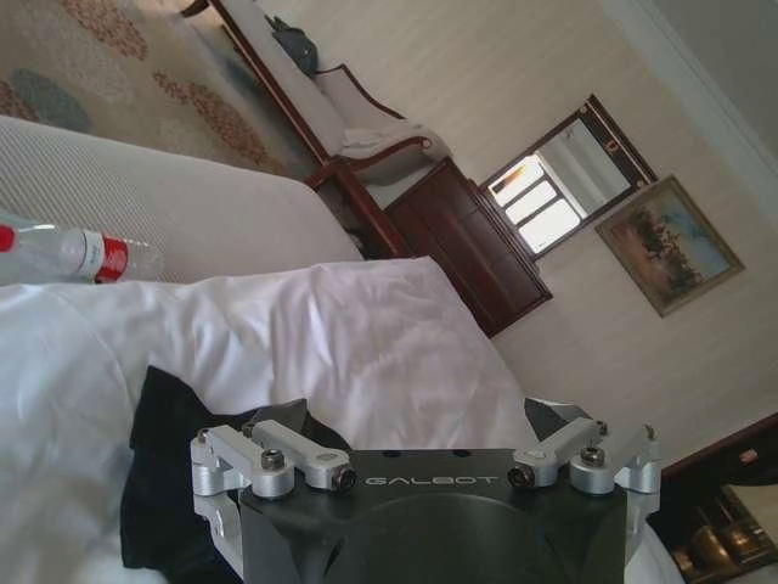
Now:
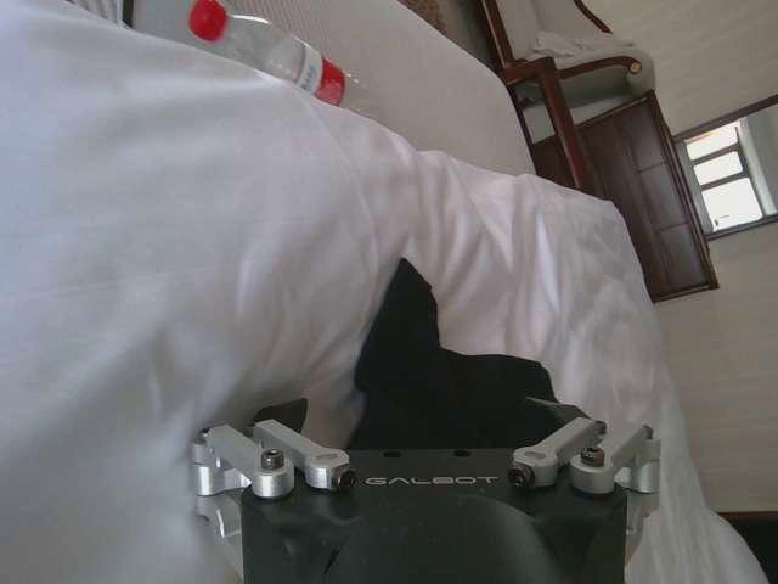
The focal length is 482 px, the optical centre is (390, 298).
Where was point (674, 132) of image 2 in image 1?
[478, 182]
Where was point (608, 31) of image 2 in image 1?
[401, 117]
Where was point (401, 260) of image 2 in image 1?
[149, 367]
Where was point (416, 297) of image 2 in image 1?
[168, 387]
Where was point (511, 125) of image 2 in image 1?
[323, 220]
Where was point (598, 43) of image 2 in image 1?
[395, 129]
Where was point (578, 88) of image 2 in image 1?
[390, 167]
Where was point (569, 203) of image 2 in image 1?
[364, 274]
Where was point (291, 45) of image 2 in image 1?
[75, 236]
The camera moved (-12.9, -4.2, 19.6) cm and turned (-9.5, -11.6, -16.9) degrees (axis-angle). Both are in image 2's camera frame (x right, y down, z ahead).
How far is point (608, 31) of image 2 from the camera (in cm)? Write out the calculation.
In image 1: (401, 117)
Lens distortion: small
With the camera's turn undone = (401, 117) rotated by (9.5, 11.6, 16.9) degrees = (576, 39)
Disparity in x = 576 - 608 = -32 px
Pixels from centre = 576 - 390 = 186 px
Depth = (focal length * move right - pixels from centre * move ahead) / disparity = (482 * (-12.9) - 186 * 19.6) / (-32) = (-6217.8 - 3645.6) / (-32) = -9863.4 / (-32) = 308.2 cm
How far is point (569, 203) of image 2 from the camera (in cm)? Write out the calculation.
In image 1: (364, 274)
Lens distortion: small
With the camera's turn undone = (364, 274) rotated by (9.5, 11.6, 16.9) degrees = (482, 200)
Disparity in x = 482 - 569 = -87 px
Pixels from centre = 482 - 390 = 92 px
Depth = (focal length * move right - pixels from centre * move ahead) / disparity = (482 * (-12.9) - 92 * 19.6) / (-87) = (-6217.8 - 1803.2) / (-87) = -8021 / (-87) = 92.2 cm
